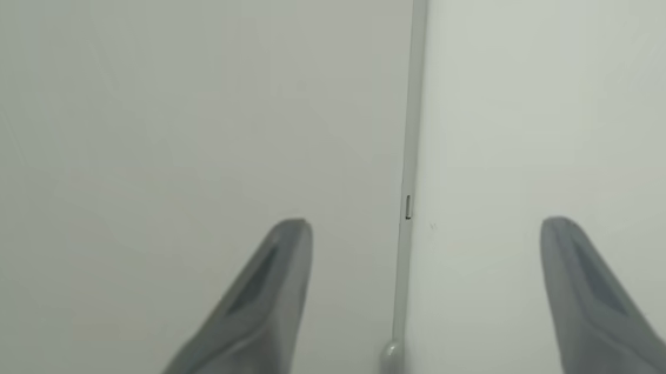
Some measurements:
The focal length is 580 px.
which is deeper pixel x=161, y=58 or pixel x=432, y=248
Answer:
I'd go with pixel x=432, y=248.
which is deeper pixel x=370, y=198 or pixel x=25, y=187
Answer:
I'd go with pixel x=370, y=198.
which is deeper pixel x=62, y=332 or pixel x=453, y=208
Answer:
I'd go with pixel x=453, y=208.
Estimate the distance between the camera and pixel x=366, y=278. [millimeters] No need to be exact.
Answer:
Pixel x=366, y=278 sits about 778 mm away.
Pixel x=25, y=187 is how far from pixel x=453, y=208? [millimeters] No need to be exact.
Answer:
I get 501 mm.
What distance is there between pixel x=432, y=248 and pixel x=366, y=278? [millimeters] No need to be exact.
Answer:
Roughly 108 mm in a straight line.
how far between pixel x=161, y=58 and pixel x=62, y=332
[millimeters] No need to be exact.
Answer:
Around 231 mm.
